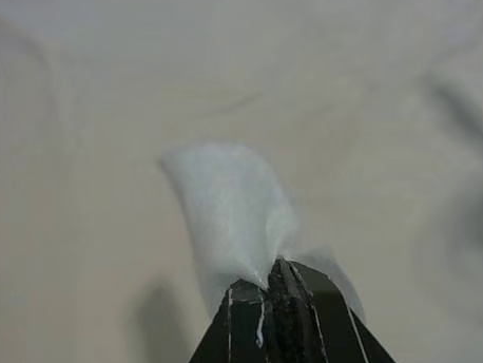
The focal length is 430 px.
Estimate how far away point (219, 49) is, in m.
0.406
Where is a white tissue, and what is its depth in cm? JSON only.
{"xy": [239, 213], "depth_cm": 10.5}
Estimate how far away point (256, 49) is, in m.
0.402
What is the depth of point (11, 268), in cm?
31.2
